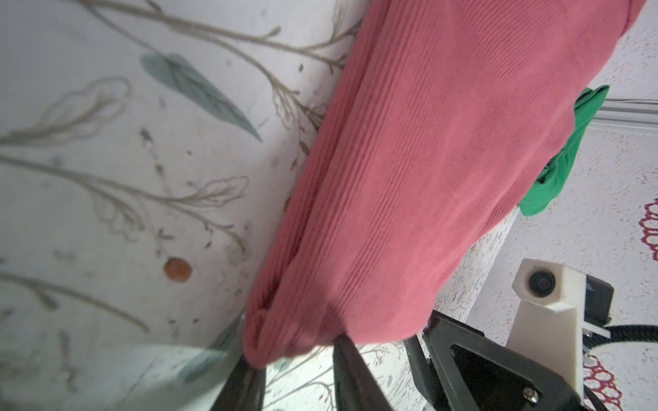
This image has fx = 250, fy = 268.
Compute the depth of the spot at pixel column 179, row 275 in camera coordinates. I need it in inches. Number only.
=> 2.4
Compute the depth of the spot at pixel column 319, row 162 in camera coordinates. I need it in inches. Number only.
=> 3.1
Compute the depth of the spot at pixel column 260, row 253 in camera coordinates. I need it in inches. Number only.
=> 3.0
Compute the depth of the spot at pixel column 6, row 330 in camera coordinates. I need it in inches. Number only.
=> 1.6
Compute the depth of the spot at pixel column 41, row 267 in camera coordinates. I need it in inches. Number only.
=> 1.6
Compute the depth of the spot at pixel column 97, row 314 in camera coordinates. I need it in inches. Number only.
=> 2.0
